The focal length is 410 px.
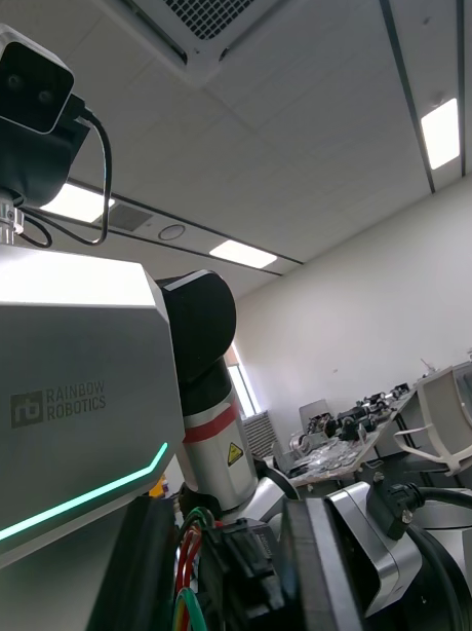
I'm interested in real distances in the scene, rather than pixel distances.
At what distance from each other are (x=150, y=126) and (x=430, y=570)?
8.438ft

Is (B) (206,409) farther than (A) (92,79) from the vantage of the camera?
No

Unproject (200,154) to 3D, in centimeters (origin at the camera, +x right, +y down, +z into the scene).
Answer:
(-24.7, -111.9, 279.4)

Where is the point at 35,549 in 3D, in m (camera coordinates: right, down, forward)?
(-0.095, 0.111, 0.189)

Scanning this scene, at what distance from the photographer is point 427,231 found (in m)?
4.819

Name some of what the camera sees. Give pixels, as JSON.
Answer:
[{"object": "black plug", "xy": [244, 569]}]

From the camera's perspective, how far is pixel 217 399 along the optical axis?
1.446 ft

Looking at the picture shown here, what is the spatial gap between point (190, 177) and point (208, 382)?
9.289 ft

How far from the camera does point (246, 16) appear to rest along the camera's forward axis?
71.46 inches

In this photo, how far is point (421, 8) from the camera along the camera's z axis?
2.209 meters

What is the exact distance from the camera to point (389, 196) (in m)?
4.513

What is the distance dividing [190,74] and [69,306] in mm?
2175

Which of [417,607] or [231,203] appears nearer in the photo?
[417,607]

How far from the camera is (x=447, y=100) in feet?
10.173

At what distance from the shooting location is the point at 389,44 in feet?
7.763

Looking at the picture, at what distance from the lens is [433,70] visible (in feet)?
8.960

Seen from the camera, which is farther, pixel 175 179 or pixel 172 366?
pixel 175 179

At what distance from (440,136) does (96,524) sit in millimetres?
4243
